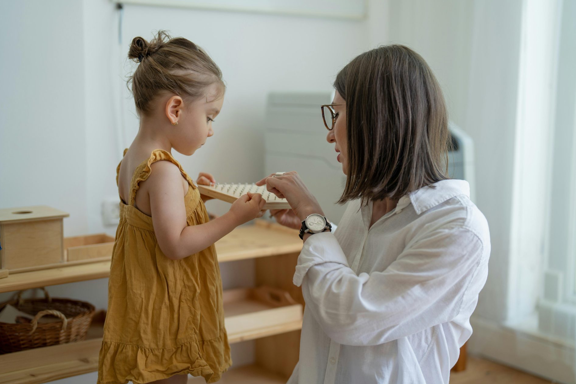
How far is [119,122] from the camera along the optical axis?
189 cm

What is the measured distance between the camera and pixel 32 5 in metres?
1.67

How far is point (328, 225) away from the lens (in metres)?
1.05

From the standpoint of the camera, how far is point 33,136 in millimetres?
1718

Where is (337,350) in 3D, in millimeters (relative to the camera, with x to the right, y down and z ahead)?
(97, 310, 1020)

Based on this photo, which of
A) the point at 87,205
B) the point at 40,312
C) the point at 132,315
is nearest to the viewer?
the point at 132,315

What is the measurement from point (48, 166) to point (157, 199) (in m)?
0.86

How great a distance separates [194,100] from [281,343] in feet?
4.23

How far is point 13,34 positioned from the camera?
5.42ft

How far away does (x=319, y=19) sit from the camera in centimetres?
232

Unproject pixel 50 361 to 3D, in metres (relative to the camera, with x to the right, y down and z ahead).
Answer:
(-0.67, 0.48, 1.47)

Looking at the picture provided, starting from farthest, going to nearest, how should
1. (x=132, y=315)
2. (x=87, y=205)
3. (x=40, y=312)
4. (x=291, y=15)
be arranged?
(x=291, y=15) > (x=87, y=205) > (x=40, y=312) > (x=132, y=315)

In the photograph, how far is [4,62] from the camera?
1.65m

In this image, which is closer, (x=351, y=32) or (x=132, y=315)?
(x=132, y=315)

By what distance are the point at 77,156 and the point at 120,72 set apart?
1.10 feet

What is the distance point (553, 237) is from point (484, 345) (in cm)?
58

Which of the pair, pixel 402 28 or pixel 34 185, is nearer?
pixel 34 185

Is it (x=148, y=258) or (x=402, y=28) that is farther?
(x=402, y=28)

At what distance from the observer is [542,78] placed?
2.00 m

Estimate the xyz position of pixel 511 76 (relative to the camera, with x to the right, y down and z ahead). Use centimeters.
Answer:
(88, -45, 205)

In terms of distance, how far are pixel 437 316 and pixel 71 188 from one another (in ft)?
4.48

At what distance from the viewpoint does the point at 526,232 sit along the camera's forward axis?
6.93 ft

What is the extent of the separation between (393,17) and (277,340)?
158 cm
